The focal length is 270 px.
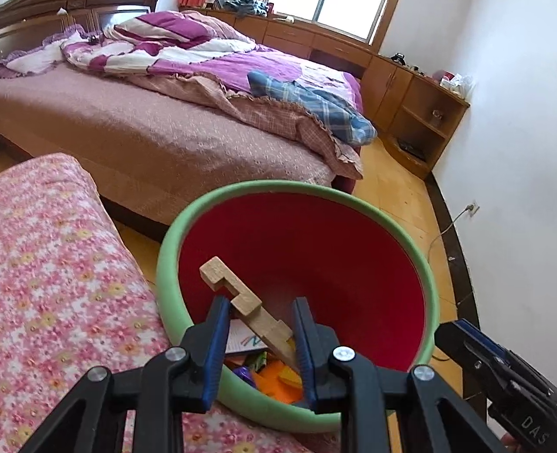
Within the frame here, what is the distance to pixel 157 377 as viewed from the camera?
61 mm

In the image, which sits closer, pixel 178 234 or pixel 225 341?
pixel 225 341

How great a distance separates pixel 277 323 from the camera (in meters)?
0.115

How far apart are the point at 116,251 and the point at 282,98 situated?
548mm

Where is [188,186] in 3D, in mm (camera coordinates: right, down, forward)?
(-217, -98, 616)

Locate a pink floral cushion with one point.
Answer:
[20,287]

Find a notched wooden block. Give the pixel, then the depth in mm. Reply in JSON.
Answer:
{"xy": [244, 305], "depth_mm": 118}

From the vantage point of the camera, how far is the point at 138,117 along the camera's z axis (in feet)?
1.947

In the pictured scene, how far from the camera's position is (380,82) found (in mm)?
2237

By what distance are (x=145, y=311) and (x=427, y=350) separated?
0.712 feet

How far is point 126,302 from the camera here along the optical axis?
15.9cm

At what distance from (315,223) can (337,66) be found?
8.897ft

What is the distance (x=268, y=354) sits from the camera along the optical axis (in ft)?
1.125

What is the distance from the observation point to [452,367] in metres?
0.818

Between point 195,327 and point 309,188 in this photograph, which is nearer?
point 195,327

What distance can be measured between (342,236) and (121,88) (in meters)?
0.900

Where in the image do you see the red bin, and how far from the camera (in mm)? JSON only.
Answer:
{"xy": [311, 261], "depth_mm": 339}

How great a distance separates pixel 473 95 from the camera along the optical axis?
148.9 cm

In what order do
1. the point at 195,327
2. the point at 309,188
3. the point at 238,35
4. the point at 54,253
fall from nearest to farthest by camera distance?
the point at 195,327 → the point at 54,253 → the point at 309,188 → the point at 238,35

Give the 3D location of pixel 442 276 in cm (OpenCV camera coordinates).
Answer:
(87.4, 25.6, 121.0)
